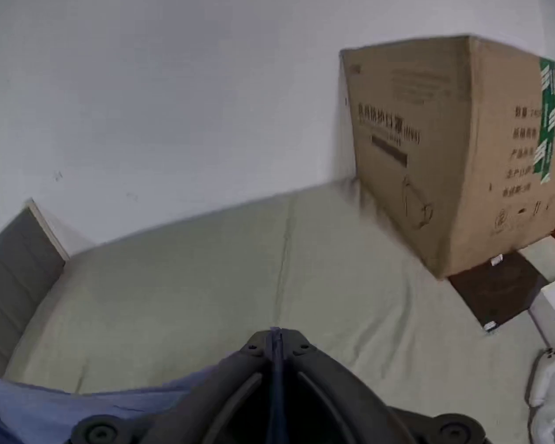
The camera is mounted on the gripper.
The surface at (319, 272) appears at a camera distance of 24 inches.
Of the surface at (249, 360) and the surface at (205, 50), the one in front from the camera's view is the surface at (249, 360).
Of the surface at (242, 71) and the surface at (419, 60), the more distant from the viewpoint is the surface at (242, 71).
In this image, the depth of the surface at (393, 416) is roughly 2 inches.
